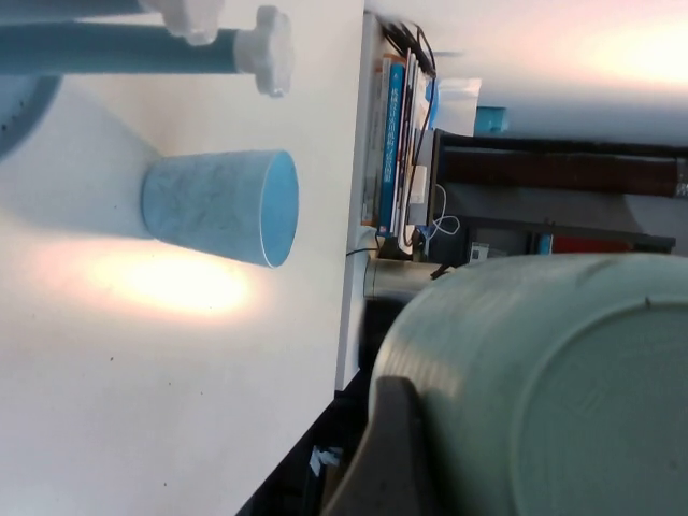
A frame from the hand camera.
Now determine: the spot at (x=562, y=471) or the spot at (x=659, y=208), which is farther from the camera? spot at (x=659, y=208)
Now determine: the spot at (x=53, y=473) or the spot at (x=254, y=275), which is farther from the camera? spot at (x=254, y=275)
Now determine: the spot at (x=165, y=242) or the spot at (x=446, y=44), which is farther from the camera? spot at (x=446, y=44)
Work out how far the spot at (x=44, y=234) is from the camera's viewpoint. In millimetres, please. 350
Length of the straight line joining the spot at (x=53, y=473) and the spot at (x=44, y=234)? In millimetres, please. 135
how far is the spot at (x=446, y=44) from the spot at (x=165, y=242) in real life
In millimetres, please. 951
